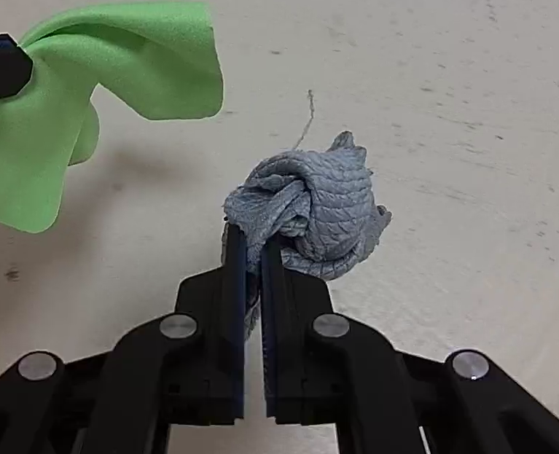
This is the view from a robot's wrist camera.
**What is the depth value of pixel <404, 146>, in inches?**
12.8 in.

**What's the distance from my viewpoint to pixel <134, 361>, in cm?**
7.5 cm.

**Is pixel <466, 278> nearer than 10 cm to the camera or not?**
No.

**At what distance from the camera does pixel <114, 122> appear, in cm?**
32.3 cm.

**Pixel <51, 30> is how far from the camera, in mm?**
135 mm.

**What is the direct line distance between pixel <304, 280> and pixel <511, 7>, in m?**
0.417 m.

